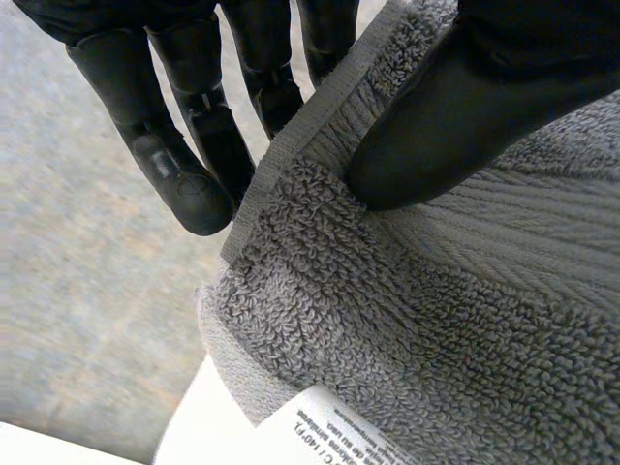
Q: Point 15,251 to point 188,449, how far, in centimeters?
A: Straight line: 31.0 cm.
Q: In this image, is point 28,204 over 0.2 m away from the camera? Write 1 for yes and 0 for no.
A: 1
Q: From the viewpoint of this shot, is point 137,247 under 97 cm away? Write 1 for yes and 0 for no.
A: 1
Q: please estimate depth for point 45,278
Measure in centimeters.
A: 46.3 cm.
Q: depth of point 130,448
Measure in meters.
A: Approximately 0.508 m.
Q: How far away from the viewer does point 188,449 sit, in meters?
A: I'd say 0.418 m.
